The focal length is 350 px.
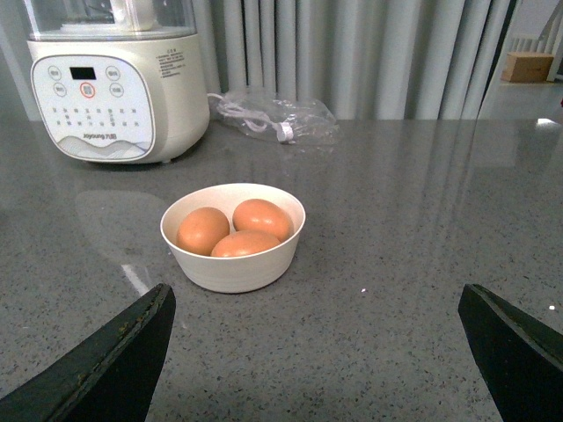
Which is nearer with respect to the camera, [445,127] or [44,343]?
[44,343]

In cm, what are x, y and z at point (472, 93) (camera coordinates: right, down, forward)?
(37.6, -24.1, 68.6)

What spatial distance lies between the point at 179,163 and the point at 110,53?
0.17 meters

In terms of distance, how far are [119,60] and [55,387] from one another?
1.371ft

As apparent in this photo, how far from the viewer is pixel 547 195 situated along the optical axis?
1.347 ft

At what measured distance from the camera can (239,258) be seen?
24.1 cm

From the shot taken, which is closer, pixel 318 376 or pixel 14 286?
pixel 318 376

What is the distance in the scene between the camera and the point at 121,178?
18.46 inches

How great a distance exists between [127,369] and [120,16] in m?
0.45

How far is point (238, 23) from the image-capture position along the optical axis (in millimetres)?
619

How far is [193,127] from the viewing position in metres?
0.50

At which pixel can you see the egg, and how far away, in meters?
(202,230), 0.283 meters

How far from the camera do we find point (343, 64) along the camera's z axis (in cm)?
66.5

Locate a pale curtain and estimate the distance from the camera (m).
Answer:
(352, 53), 0.644 m

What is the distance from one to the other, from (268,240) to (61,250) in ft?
0.69

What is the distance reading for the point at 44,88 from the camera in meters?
0.42

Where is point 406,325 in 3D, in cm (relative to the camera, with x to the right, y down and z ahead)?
(8.7, 7.8, 24.5)

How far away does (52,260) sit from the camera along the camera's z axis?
316mm

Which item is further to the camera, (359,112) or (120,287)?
(359,112)
